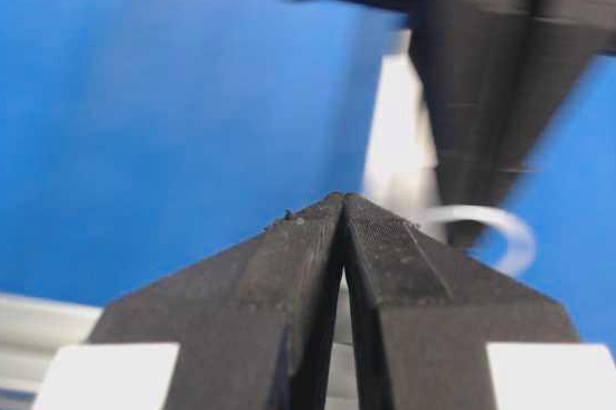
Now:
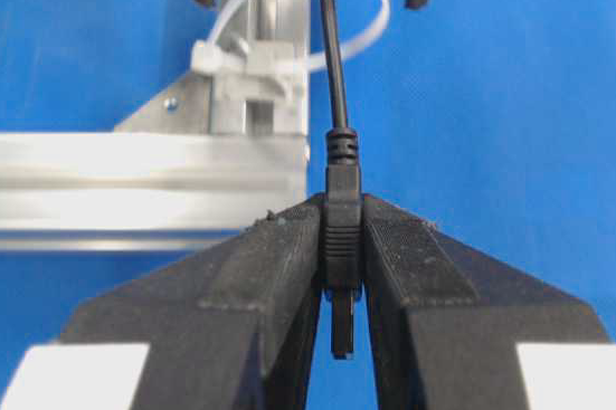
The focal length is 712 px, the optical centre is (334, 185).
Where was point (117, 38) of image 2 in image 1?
hidden
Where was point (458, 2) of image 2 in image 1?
[564, 249]
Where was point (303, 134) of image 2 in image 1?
hidden
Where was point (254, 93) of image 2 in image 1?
hidden
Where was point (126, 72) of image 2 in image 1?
hidden
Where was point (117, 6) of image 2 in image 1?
[264, 217]
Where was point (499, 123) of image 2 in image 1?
hidden
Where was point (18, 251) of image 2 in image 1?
out of view
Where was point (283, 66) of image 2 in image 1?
hidden
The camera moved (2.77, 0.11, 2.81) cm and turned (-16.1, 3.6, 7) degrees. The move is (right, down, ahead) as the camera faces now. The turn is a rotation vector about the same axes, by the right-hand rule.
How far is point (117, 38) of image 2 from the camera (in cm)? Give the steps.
Same point in image 1: hidden, so can't triangulate
Depth by eye ≈ 24.9 cm
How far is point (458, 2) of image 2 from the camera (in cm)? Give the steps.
Same point in image 1: (564, 249)
Lens distortion: small
With the camera's turn undone = (564, 249) rotated by (16.1, -3.6, -7) degrees = (513, 22)
Shift in x = 513 - 458 = 55 px
Pixels from centre = 513 - 334 = 179 px
Depth = (focal length * move right - pixels from centre * move ahead) / shift = (712 * 2.77 - 179 * 2.81) / 55 = (1972.24 - 502.99) / 55 = 1469.25 / 55 = 26.7 cm
